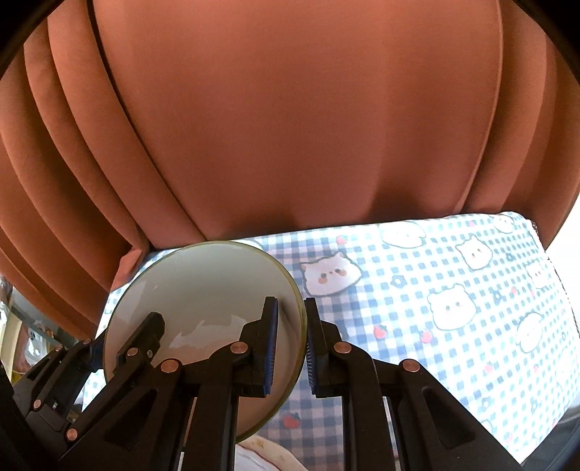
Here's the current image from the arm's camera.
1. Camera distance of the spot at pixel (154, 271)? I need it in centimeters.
13.0 centimeters
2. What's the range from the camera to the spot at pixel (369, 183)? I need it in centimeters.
37.1 centimeters
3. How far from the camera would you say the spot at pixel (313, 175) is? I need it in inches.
14.0 inches
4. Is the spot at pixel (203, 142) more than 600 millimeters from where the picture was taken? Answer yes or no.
no
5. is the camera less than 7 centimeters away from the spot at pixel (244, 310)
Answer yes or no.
no
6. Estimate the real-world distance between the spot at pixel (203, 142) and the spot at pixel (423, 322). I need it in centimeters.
43.6 centimeters
